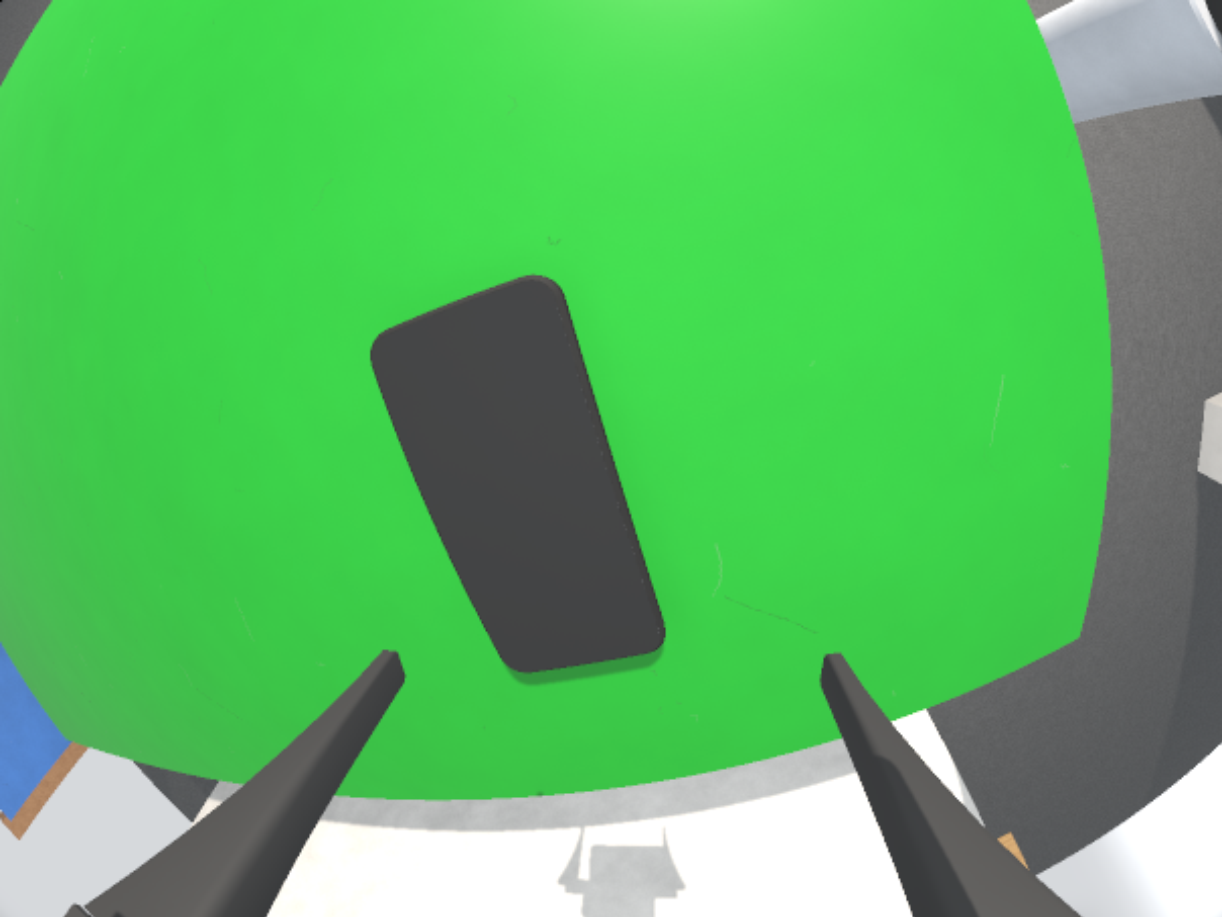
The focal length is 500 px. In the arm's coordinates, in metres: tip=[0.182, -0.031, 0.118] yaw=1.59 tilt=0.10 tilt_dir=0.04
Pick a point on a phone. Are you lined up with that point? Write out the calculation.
Phone: pixel (520, 474)
Where the gripper would land: (627, 478)
Gap right in the image ≈ -0.034 m
Gap up in the image ≈ 0.005 m
Image right, in the arm's axes = (cos(yaw), sin(yaw)) = (cos(1.59), sin(1.59)) = (-0.019, 1.000)
Image up, in the arm's axes = (-sin(yaw), cos(yaw)) = (-1.000, -0.019)
Move = gap right × image right + gap up × image up = -0.034 × (-0.019, 1.000) + 0.005 × (-1.000, -0.019) = (-0.004, -0.034) m
Target = tip + move = (0.182, -0.031) + (-0.004, -0.034) = (0.178, -0.065) m
Distance to move = √((-0.004)² + (-0.034)²) = 0.034 m
Lined up (within 0.02 m)? 0.034 ≥ 0.02, so no
